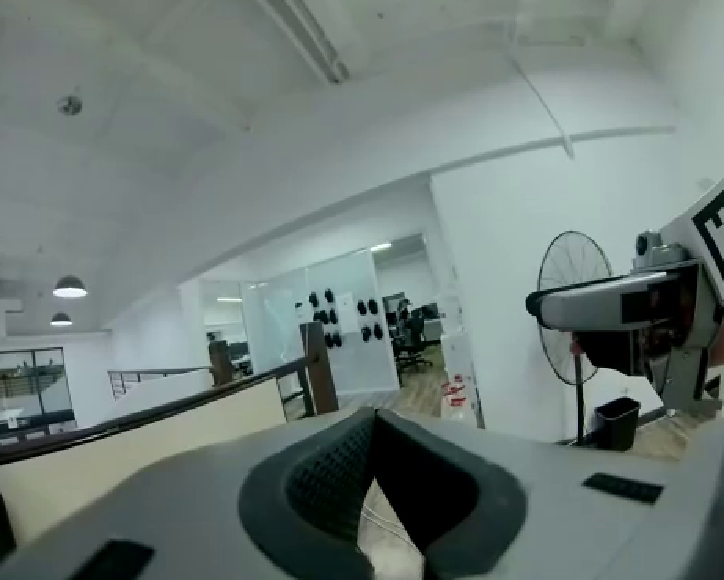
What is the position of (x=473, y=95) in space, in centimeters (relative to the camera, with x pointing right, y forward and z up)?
(85.4, 143.2, 153.1)

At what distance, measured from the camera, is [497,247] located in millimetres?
1446

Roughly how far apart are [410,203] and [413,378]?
3.040 meters

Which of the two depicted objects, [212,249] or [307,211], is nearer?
[307,211]

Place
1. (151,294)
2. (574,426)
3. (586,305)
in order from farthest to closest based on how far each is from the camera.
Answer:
(151,294) > (574,426) > (586,305)

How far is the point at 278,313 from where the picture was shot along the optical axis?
15.127 feet

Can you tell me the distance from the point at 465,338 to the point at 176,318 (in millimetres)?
4163

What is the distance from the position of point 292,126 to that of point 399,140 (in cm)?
115.4

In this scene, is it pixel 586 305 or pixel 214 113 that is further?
pixel 214 113

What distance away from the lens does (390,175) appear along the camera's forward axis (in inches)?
65.54

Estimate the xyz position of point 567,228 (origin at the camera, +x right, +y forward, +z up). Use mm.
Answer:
(1377, 1255, 419)

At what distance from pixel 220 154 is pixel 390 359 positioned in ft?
12.381

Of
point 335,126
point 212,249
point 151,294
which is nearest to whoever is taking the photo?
point 335,126

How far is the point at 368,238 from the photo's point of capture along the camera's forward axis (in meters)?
3.893

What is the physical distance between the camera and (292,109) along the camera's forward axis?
2.059 metres

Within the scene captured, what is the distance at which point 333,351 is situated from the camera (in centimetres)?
411.6

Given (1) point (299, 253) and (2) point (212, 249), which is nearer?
(2) point (212, 249)

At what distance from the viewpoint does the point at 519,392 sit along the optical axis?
1.377m

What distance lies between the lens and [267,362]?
4.515 meters

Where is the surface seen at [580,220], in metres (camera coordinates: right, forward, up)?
(1.472, 1.216, 0.476)

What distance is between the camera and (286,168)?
2040 mm

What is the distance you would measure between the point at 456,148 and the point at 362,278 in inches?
105.96

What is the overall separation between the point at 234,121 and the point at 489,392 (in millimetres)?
3574
